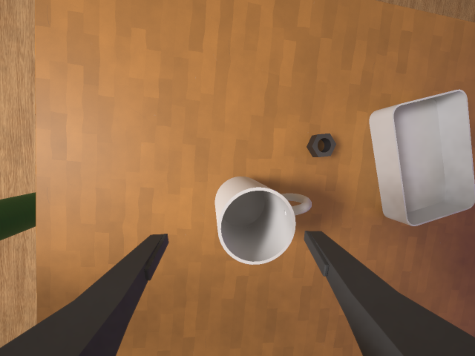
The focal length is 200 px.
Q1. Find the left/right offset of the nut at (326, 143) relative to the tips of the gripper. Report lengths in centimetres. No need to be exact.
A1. 13 centimetres to the right.

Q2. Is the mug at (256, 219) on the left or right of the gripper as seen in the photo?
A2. Right.

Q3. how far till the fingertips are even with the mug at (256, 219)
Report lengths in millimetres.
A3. 174 millimetres.

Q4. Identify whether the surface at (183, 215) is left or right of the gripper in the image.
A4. Left.

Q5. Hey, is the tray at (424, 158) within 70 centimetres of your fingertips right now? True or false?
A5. True.

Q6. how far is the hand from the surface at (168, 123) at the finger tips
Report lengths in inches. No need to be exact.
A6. 9 inches.

